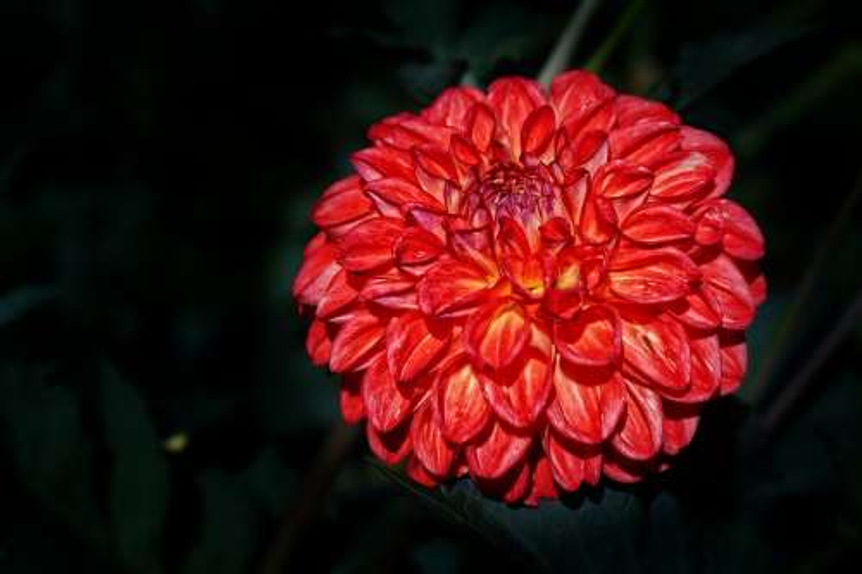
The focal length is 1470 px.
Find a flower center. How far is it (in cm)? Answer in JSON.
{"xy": [516, 192], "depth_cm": 33.6}
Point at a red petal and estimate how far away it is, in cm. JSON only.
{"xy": [650, 274], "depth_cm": 31.9}
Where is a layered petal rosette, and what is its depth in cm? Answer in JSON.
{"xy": [531, 285], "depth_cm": 32.8}
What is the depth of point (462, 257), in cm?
32.4
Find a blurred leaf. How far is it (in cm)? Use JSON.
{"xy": [133, 474], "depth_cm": 40.2}
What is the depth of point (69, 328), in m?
0.478
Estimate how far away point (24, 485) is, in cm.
39.9
